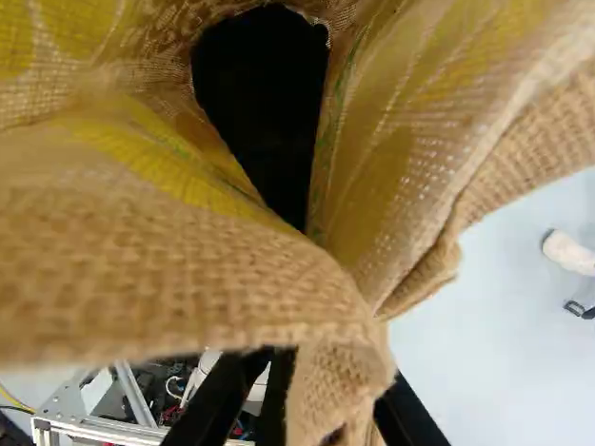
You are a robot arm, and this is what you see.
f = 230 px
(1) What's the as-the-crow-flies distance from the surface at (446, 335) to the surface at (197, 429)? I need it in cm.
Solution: Approximately 123.3 centimeters
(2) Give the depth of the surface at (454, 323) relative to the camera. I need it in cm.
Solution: Approximately 97.7 centimeters
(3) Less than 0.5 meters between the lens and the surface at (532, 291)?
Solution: No
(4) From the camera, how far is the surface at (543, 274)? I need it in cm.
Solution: Approximately 96.7 centimeters
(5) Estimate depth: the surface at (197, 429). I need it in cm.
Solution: Approximately 7.9 centimeters
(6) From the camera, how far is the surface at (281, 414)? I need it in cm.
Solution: Approximately 8.4 centimeters
